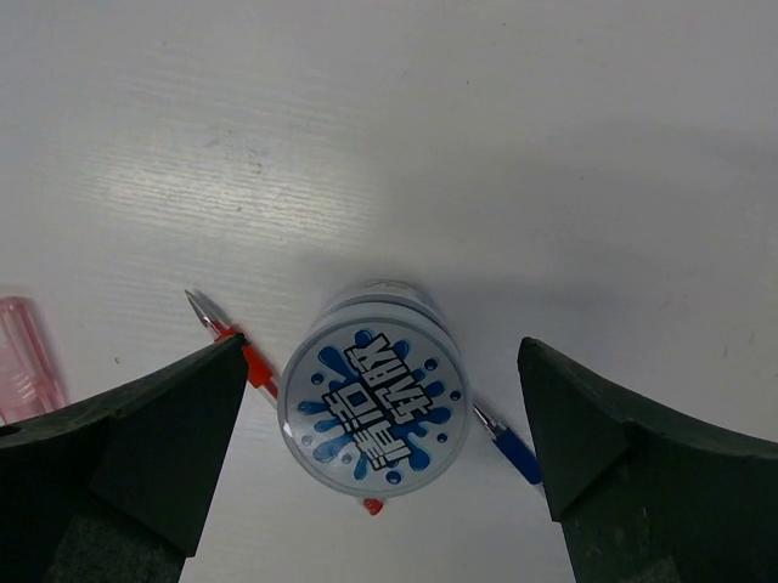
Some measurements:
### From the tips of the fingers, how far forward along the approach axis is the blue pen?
9 mm

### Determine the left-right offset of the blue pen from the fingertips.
Right: 56 mm

